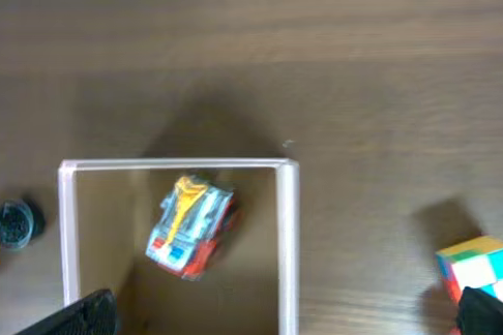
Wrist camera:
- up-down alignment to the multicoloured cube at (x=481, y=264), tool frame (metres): down 0.105
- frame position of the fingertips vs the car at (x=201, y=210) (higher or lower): lower
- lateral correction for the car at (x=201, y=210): left
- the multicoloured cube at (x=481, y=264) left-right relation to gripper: right
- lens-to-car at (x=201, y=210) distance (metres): 0.294
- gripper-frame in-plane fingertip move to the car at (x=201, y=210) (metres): left 0.070, down 0.071
